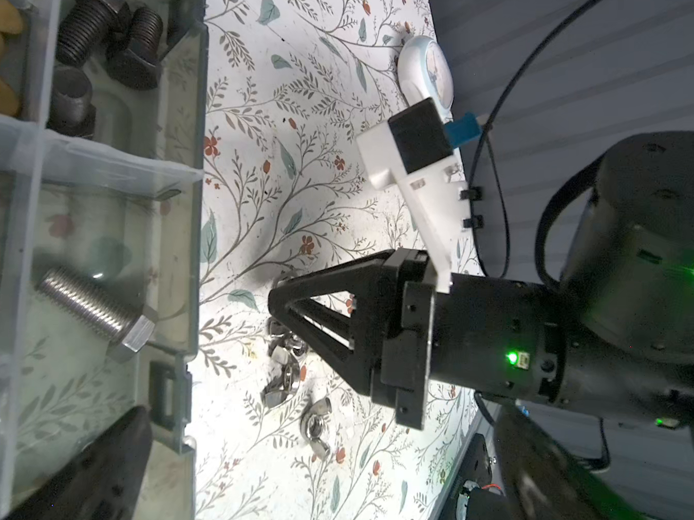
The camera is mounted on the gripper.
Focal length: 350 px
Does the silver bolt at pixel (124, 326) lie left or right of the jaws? left
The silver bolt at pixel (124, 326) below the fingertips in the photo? no
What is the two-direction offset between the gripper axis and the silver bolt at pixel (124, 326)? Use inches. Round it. 4 to the left, 1 down
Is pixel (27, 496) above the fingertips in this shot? no
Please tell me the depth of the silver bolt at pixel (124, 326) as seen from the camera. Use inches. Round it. 6
